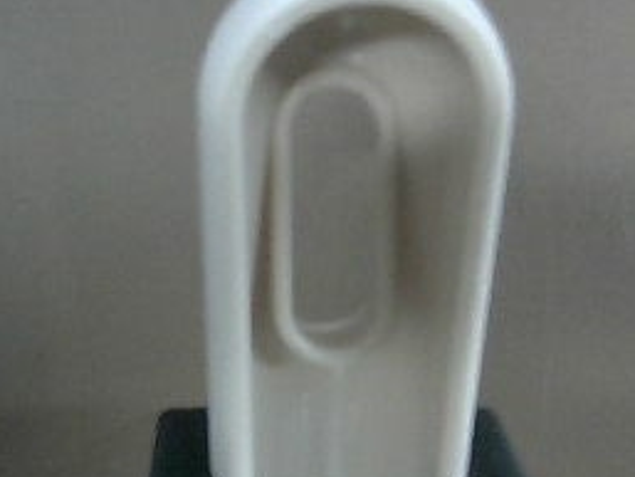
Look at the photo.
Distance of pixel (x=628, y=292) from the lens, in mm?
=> 221 millimeters.
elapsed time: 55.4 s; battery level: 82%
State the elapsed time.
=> The elapsed time is 55.4 s.
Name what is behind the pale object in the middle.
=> A plain grey-brown surface
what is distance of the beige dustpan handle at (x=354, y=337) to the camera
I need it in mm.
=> 146 millimeters.
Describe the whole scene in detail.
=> A pale, off-white piece that looks like molded plastic stands upright in the middle of the view, with a rounded top, a raised rim and an elongated oval opening. Dark shapes show on both sides of it at the bottom edge, probably parts of the gripper. The background is a plain, blurry grey-brown surface.
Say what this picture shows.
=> A blurry close-up shows an off-white, handle-like piece with a rounded end and an oval hole against a plain grey-brown background.
